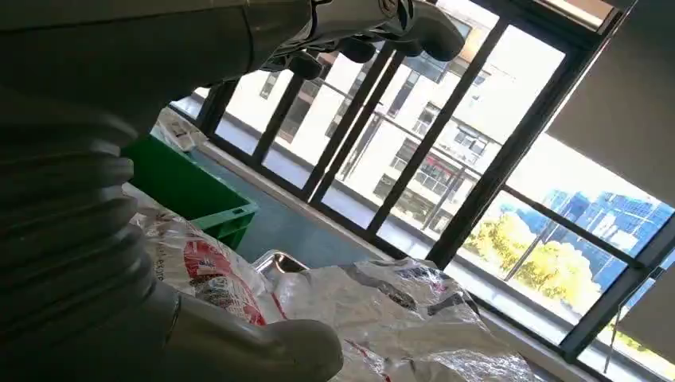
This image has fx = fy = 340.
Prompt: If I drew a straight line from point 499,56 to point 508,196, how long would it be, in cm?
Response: Roughly 108.4 centimetres.

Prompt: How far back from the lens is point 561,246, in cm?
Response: Roughly 264.0 centimetres.

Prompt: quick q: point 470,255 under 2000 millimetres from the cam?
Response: No.

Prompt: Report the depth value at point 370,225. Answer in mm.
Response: Roughly 3010 millimetres.

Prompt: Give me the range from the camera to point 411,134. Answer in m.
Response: Roughly 2.830 metres.

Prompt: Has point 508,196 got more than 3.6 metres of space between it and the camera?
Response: No.

